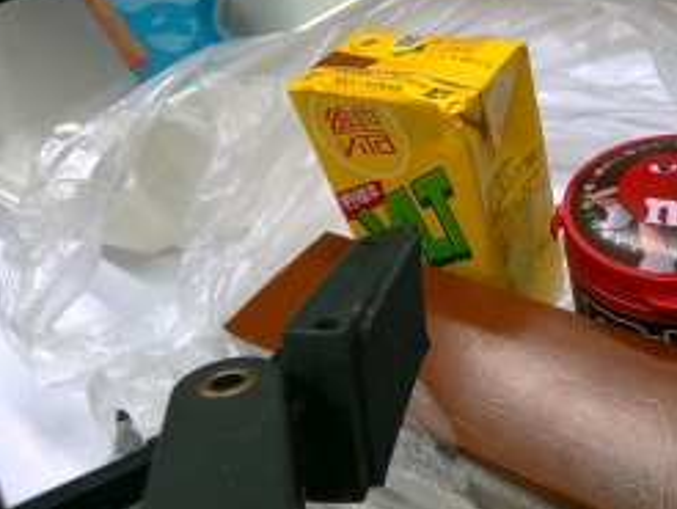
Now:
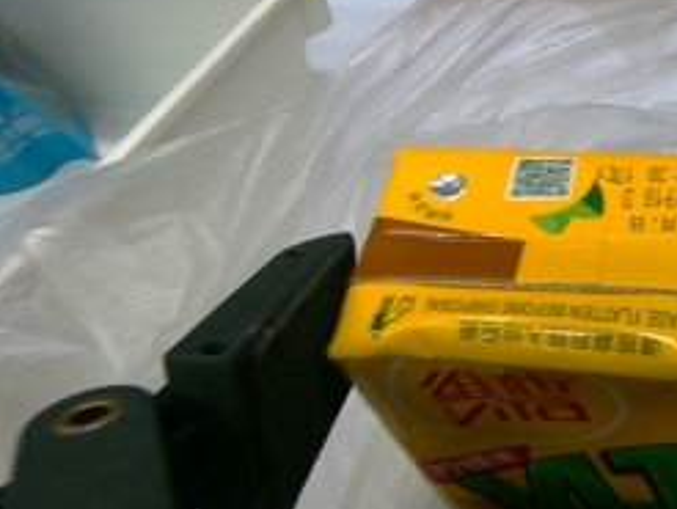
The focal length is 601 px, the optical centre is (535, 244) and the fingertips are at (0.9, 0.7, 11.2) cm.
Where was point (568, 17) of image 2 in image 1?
[520, 6]
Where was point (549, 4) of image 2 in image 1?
out of view
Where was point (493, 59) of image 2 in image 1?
[471, 26]
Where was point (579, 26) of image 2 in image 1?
[528, 15]
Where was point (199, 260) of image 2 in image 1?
[277, 102]
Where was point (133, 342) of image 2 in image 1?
[232, 134]
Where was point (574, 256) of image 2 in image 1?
[396, 63]
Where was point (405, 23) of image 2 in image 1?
out of view
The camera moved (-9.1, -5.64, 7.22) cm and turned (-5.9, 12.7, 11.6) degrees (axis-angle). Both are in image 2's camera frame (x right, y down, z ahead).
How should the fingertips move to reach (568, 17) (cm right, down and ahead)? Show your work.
Match in image 1: (520, 6)
Lens distortion: small
Without the rotation = (520, 6) rotated by (5.9, -12.7, -11.6) degrees = (321, -57)
Shift in x = 321 - 568 = -247 px
Pixels from centre = 321 - 535 = -214 px
Depth = (focal length · move right - pixels from centre · move ahead) / shift = (601 · (-9.1) - (-214) · 7.22) / (-247) = (-5469.1 - (-1545.08)) / (-247) = -3924.02 / (-247) = 15.9 cm
Right of the camera = (x - centre x) · depth / focal length = (568 - 535) · 15.9 / 601 = 0.9 cm
Down from the camera = (y - centre y) · depth / focal length = (17 - 244) · 15.9 / 601 = -6.0 cm
From the fingertips = (right, down, depth) - fingertips = (0.9, -6.0, 15.9) - (0.9, 0.7, 11.2) = (0.0, -6.7, 4.7) cm
Between the fingers? no
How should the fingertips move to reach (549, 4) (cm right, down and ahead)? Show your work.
Match in image 1: out of view, so can't triangulate
Depth by eye ≈ 15.1 cm
Right of the camera = (x - centre x) · depth / focal length = (549 - 535) · 15.1 / 601 = 0.4 cm
Down from the camera = (y - centre y) · depth / focal length = (4 - 244) · 15.1 / 601 = -6.0 cm
From the fingertips = (right, down, depth) - fingertips = (0.4, -6.0, 15.1) - (0.9, 0.7, 11.2) = (-0.5, -6.7, 3.9) cm
Between the fingers? no
